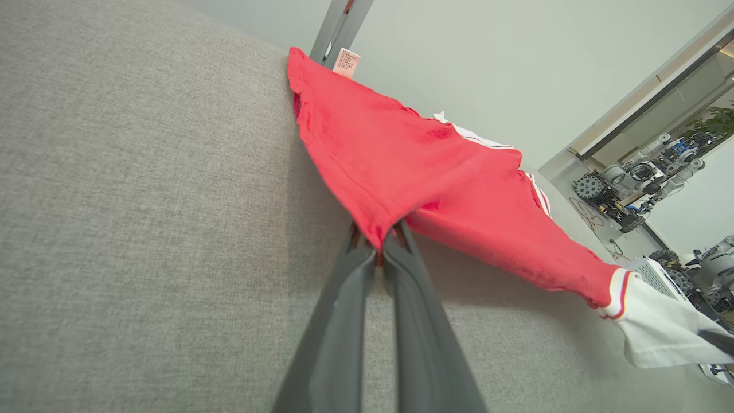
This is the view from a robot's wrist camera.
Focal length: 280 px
camera proximity the point at (131,168) vs the point at (69,309) ... The point at (69,309).
camera proximity the point at (436,172) vs the point at (187,330) ... The point at (187,330).
camera proximity the point at (260,32) vs the point at (62,116) ... The point at (62,116).
the point at (436,172) / the point at (187,330) distance ... 23 cm.
